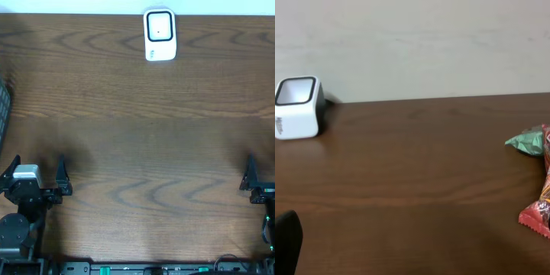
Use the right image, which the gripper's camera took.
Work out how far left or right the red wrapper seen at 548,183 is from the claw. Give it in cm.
right: 15.9
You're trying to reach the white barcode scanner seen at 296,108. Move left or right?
left
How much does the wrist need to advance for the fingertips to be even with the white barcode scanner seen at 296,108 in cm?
34.0
